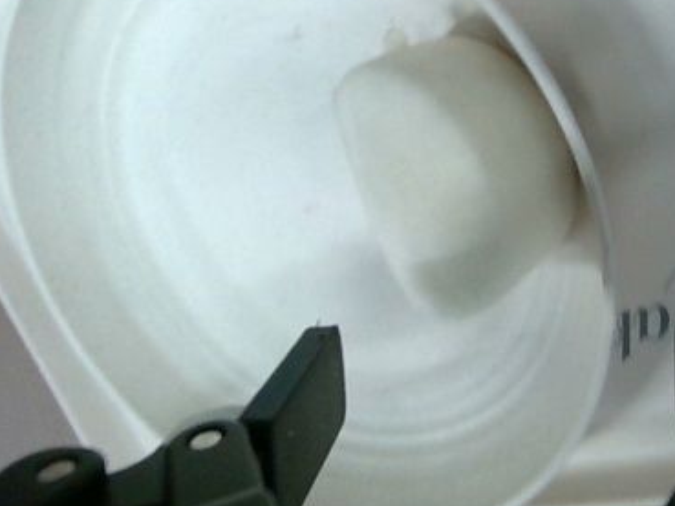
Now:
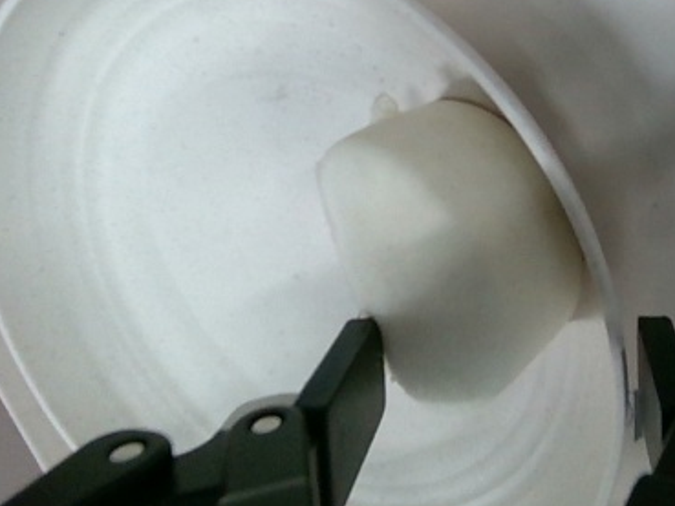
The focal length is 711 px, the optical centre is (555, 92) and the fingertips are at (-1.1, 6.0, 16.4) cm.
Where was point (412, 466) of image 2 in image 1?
[414, 389]
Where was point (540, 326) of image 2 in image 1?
[538, 241]
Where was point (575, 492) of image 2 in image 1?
[567, 404]
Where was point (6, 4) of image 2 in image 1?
out of view
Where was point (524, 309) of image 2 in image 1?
[524, 228]
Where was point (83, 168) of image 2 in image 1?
[106, 110]
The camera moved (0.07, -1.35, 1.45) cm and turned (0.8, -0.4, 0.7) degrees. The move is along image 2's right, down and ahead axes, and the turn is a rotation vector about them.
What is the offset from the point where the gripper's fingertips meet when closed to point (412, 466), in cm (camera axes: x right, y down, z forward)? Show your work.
Match in image 1: (414, 389)
Lens distortion: small
With the camera's turn undone = (414, 389) rotated by (-0.8, 0.4, -0.7) degrees = (422, 402)
Disparity in y = 402 - 466 = -64 px
Pixels from centre = 402 - 92 = 310 px
Depth = (focal length * move down - pixels from centre * move ahead) / disparity = (711 * (-1.35) - 310 * 1.45) / (-64) = (-959.85 - 449.5) / (-64) = -1409.35 / (-64) = 22.0 cm
Right of the camera = (x - centre x) * depth / focal length = (412 - 555) * 22.0 / 711 = -4.4 cm
Down from the camera = (y - centre y) * depth / focal length = (466 - 92) * 22.0 / 711 = 11.6 cm
From the fingertips = (right, down, depth) - fingertips = (-4.4, 11.6, 22.0) - (-1.1, 6.0, 16.4) = (-3.3, 5.6, 5.6) cm
Between the fingers? no
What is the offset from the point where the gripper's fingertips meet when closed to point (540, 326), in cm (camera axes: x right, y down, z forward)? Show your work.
Match in image 1: (538, 241)
Lens distortion: small
With the camera's turn undone = (538, 241) rotated by (-0.8, 0.4, -0.7) degrees = (545, 252)
Disparity in y = 252 - 326 = -74 px
Pixels from centre = 252 - 92 = 160 px
Depth = (focal length * move down - pixels from centre * move ahead) / disparity = (711 * (-1.35) - 160 * 1.45) / (-74) = (-959.85 - 232) / (-74) = -1191.85 / (-74) = 16.1 cm
Right of the camera = (x - centre x) * depth / focal length = (540 - 555) * 16.1 / 711 = -0.3 cm
Down from the camera = (y - centre y) * depth / focal length = (326 - 92) * 16.1 / 711 = 5.3 cm
From the fingertips = (right, down, depth) - fingertips = (-0.3, 5.3, 16.1) - (-1.1, 6.0, 16.4) = (0.8, -0.7, -0.3) cm
Between the fingers? yes
